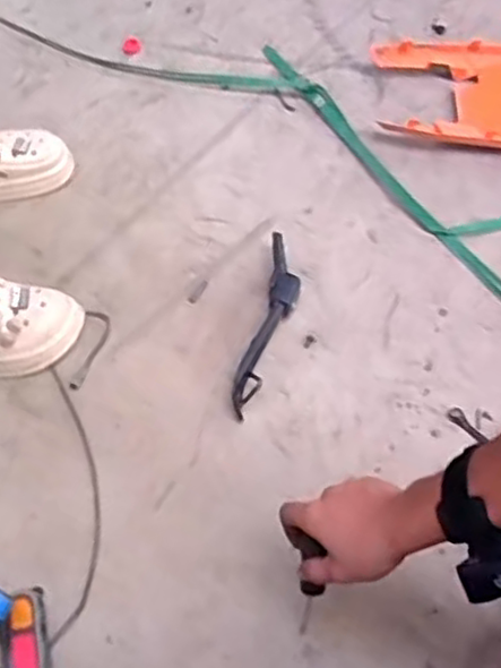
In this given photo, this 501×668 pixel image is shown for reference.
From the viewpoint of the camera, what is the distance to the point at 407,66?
3.992ft

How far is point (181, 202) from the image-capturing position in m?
1.081

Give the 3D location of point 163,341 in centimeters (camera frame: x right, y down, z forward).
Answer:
(-11.0, 0.9, 95.0)

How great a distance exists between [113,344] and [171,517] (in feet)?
0.813

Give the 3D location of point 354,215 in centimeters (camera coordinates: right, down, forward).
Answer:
(14.8, -16.9, 105.9)

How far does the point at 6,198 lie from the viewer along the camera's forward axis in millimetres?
1101

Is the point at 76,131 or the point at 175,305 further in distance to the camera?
the point at 76,131

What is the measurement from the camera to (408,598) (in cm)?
76.4

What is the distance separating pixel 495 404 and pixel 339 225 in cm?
33.5

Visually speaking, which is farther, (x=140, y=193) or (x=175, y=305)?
(x=140, y=193)

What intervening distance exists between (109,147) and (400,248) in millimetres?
473

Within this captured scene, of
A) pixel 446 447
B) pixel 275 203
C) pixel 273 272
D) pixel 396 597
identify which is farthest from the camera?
pixel 275 203

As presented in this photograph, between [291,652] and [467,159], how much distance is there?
0.749 meters

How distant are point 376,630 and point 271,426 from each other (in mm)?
250

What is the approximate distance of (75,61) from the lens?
4.196 ft

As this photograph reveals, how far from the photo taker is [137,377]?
923mm

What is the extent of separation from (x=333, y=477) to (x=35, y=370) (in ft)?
1.273

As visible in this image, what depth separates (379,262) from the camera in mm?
1013

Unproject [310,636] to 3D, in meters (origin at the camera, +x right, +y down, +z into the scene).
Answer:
(0.060, 0.300, 0.743)

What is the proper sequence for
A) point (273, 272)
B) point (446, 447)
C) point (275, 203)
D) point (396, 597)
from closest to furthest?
point (396, 597)
point (446, 447)
point (273, 272)
point (275, 203)

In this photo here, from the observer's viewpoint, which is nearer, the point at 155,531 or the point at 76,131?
the point at 155,531

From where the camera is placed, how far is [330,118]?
1.167m

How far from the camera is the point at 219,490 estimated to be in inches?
32.74
